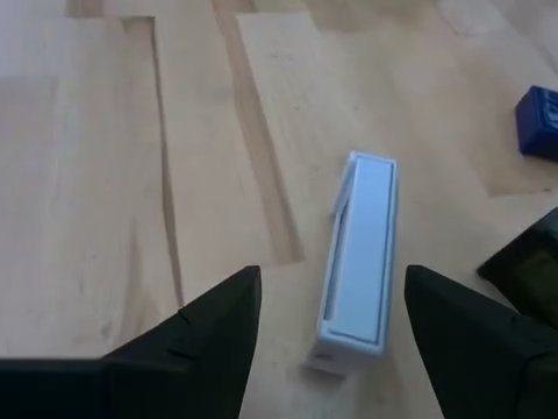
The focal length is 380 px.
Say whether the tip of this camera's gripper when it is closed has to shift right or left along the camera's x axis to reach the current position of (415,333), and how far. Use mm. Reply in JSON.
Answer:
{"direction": "right", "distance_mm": 19}

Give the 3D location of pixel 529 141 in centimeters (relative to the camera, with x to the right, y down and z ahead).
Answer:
(11.7, -3.2, 16.9)

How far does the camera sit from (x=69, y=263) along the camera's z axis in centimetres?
12.8

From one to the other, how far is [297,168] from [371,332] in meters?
0.084

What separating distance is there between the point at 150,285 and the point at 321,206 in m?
0.068

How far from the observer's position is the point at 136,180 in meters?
0.148

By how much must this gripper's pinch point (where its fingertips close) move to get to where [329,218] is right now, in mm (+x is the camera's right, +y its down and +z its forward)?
(3, -17, 37)

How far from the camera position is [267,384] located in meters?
0.112

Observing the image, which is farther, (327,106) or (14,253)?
(327,106)

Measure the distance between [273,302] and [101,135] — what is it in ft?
0.324

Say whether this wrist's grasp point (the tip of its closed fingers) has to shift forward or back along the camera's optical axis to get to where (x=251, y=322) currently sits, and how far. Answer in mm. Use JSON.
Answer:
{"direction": "back", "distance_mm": 18}

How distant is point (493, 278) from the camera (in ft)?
0.435

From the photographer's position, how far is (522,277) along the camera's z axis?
122 millimetres

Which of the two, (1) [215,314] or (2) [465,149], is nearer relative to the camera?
(1) [215,314]

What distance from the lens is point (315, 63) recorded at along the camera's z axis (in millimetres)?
196

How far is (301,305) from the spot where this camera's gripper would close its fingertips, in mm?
23

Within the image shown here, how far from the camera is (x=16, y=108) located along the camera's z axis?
0.162 m

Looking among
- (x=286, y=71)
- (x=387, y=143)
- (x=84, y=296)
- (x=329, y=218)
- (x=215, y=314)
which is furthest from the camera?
(x=286, y=71)

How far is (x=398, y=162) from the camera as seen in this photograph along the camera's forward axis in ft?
0.537

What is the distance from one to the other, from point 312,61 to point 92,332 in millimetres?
158

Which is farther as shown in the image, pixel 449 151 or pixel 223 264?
pixel 449 151

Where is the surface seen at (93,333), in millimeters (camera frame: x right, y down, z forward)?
(-56, 38, 117)

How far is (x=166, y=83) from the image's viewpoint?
7.03 inches

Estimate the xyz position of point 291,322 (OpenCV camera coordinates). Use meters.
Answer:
(0.004, 0.037, 0.122)

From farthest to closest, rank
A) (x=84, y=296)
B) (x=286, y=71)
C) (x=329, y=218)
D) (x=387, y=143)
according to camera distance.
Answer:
(x=286, y=71) > (x=387, y=143) > (x=329, y=218) > (x=84, y=296)

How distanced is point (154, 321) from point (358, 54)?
0.551 ft
